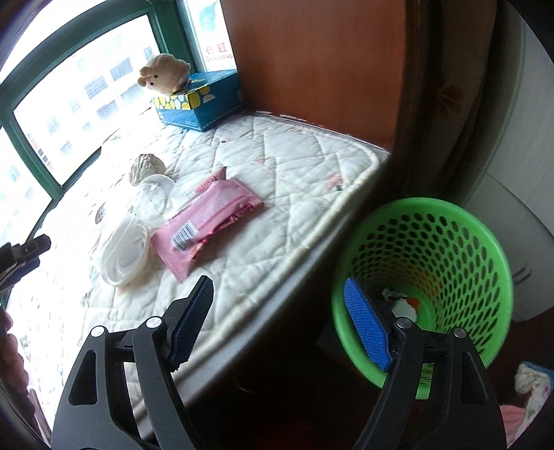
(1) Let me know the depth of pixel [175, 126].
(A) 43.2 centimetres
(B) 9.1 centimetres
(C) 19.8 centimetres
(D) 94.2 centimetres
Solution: A
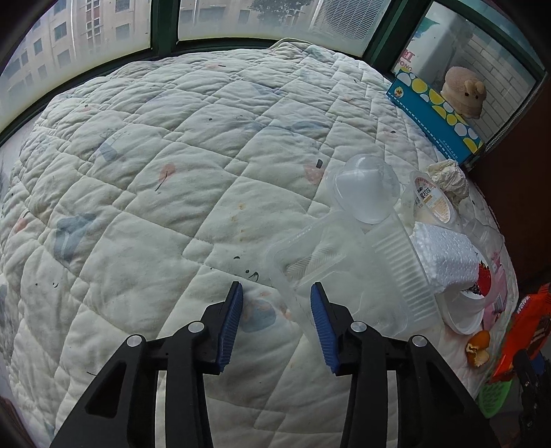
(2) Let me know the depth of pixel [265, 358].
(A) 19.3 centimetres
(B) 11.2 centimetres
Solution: B
